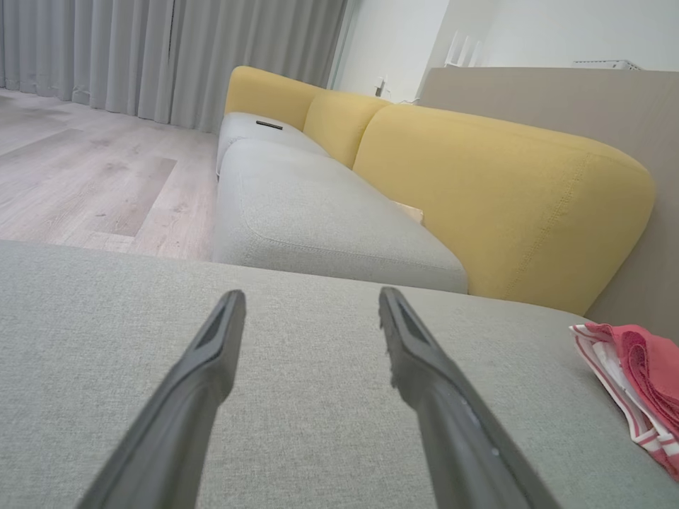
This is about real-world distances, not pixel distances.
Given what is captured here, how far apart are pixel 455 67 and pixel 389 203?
962mm

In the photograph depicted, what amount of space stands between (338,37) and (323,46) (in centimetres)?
16.6

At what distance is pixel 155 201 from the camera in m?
1.48

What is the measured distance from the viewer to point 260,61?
333.1 cm

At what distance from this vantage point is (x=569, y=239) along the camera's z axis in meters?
0.76

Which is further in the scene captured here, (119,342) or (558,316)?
(558,316)

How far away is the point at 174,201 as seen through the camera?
1.54m

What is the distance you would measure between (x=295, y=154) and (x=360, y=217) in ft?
2.19

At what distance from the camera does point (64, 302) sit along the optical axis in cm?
27.8

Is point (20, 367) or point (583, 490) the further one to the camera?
point (583, 490)

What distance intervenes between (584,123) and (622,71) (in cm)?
14.5

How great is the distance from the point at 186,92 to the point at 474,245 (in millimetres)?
3347

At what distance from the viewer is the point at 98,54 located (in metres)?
2.88

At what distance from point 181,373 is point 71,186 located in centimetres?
172.1

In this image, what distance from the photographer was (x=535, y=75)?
1.23 meters

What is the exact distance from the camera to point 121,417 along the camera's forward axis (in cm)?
20.0

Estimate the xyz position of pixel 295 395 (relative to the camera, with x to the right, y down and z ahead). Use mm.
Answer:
(-34, 109, 260)

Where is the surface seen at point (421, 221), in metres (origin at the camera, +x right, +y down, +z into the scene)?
(0.257, -0.103, 1.123)

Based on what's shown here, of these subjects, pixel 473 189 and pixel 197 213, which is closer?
pixel 473 189

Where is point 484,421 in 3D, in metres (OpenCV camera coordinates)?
(0.027, 0.031, 0.064)

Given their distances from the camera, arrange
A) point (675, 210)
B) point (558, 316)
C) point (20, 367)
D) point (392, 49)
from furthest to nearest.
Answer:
point (392, 49) → point (675, 210) → point (558, 316) → point (20, 367)

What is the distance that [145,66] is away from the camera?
3.03 metres

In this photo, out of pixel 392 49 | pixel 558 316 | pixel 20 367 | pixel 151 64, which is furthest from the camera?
pixel 151 64
